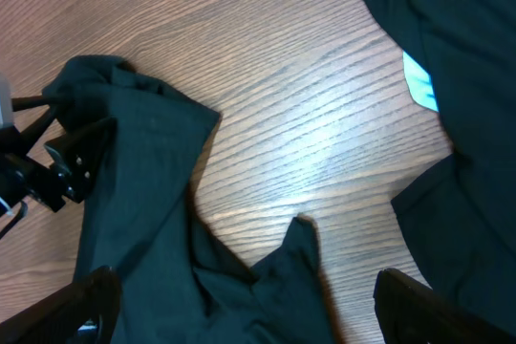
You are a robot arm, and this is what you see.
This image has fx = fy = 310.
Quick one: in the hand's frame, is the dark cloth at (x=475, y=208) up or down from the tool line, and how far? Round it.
It's 6 cm down in the gripper's frame.
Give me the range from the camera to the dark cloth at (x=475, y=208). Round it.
Estimated at 25 cm.
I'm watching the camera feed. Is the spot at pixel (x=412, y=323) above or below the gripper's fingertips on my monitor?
In the photo, the spot at pixel (x=412, y=323) is below the gripper's fingertips.
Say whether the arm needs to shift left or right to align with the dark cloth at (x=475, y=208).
From what I can see, right.
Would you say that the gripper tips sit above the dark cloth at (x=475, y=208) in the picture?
No.
